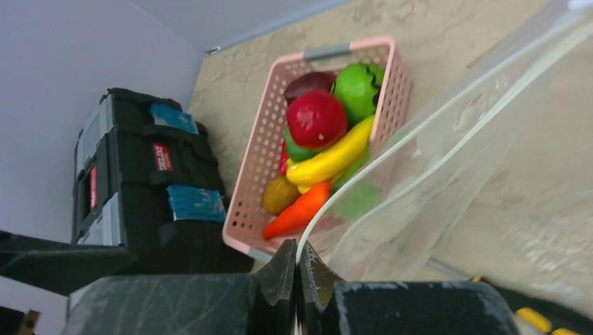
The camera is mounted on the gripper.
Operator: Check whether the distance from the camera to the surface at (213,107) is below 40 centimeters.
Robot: nope
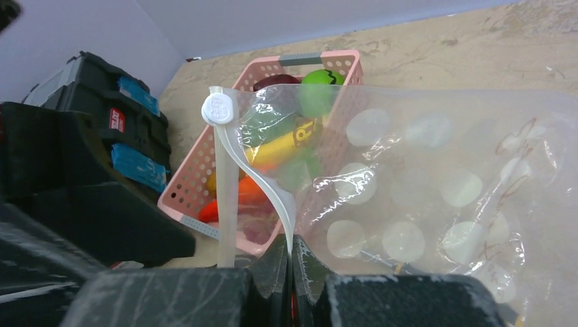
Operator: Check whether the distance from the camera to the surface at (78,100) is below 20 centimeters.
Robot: nope
